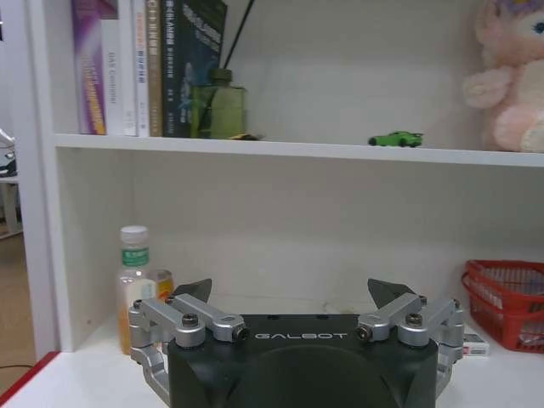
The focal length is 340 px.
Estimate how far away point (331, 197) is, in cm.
71.2
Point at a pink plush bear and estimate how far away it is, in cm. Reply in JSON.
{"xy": [508, 89], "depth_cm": 54.8}
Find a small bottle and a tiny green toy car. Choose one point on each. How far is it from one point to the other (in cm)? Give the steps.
Small bottle: at (134, 286), depth ≈ 51.5 cm
Tiny green toy car: at (403, 139), depth ≈ 49.7 cm
Offset across the image ≈ 46.5 cm
Depth offset = 51.5 - 49.7 = 1.8 cm
Total distance = √(offset across the image² + depth offset²) = √(46.5² + 1.8²) = 46.5 cm
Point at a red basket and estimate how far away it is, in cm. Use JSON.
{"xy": [505, 289], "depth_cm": 57.2}
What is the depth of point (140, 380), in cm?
48.3
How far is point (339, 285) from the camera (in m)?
0.749
